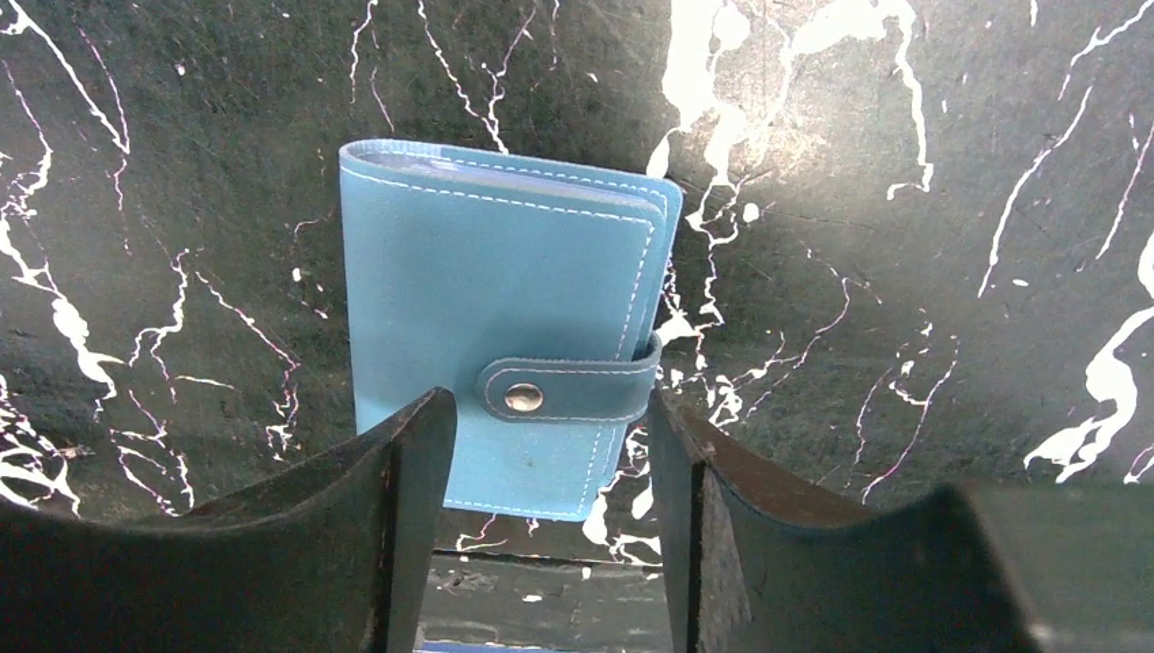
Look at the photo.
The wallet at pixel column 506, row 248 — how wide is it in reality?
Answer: 7.9cm
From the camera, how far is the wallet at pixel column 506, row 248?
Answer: 13.1cm
